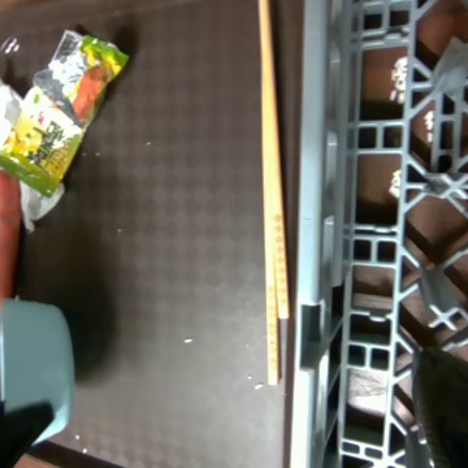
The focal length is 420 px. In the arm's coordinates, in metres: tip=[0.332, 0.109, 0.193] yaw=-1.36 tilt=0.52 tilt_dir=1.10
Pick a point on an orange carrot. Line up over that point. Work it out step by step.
Orange carrot: pixel (3, 209)
Spot straight below the gripper: (295, 287)
Gap right in the image ≈ -0.266 m
Gap up in the image ≈ 0.023 m
Image right, in the arm's axes = (cos(yaw), sin(yaw)) = (cos(-1.36), sin(-1.36)) = (0.209, -0.978)
Image up, in the arm's axes = (-sin(yaw), cos(yaw)) = (0.978, 0.209)
Move = gap right × image right + gap up × image up = -0.266 × (0.209, -0.978) + 0.023 × (0.978, 0.209) = (-0.033, 0.265) m
Target = tip + move = (0.332, 0.109) + (-0.033, 0.265) = (0.299, 0.374) m
Length of the move = √((-0.033)² + 0.265²) = 0.267 m
Lined up already (within 0.02 m)? 0.267 ≥ 0.02, so no
